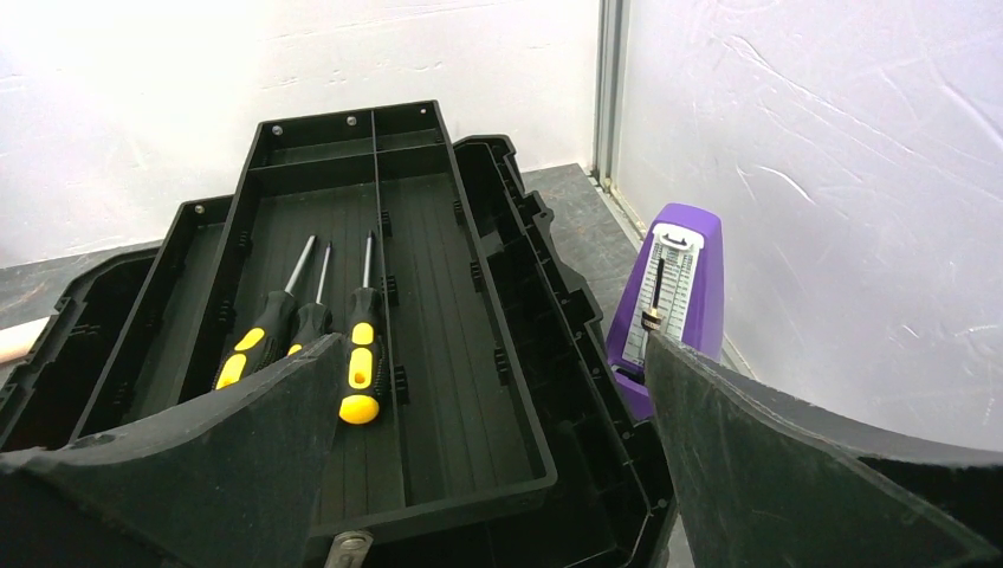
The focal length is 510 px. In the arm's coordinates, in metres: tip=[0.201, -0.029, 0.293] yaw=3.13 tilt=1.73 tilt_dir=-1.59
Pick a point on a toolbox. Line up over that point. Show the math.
Toolbox: at (506, 466)
Where the gripper would land: (518, 494)
Error right in the picture: about -0.004 m
Error up in the picture: about 0.013 m
Picture right, in the arm's axes = (cos(yaw), sin(yaw)) = (cos(3.13), sin(3.13)) = (-1.000, 0.012)
Picture up, in the arm's axes = (-sin(yaw), cos(yaw)) = (-0.012, -1.000)
Move = error right * picture right + error up * picture up = -0.004 * (-1.000, 0.012) + 0.013 * (-0.012, -1.000) = (0.004, -0.013) m
New position = tip + move = (0.201, -0.029) + (0.004, -0.013) = (0.205, -0.042) m
Length of the move = sqrt(0.004^2 + (-0.013)^2) = 0.014 m
Lined up to begin with (within 0.02 m)? 0.014 < 0.02, so yes
